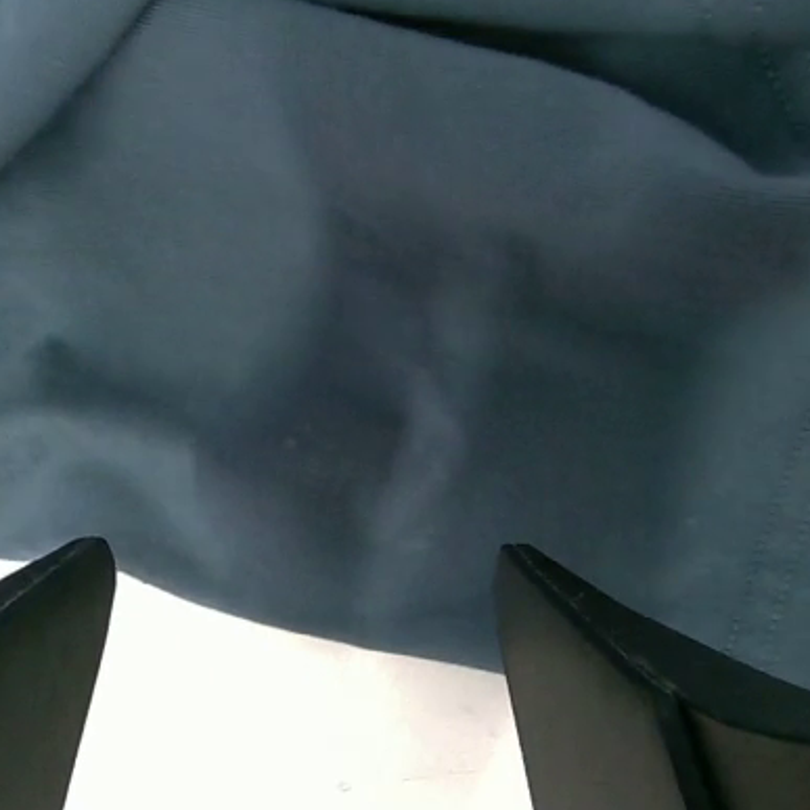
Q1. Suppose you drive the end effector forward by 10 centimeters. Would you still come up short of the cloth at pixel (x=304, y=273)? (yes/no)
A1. no

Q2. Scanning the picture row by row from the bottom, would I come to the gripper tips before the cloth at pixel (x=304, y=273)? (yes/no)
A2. yes

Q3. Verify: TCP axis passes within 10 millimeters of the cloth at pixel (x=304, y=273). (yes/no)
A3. no

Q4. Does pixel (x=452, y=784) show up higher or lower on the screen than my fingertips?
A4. lower

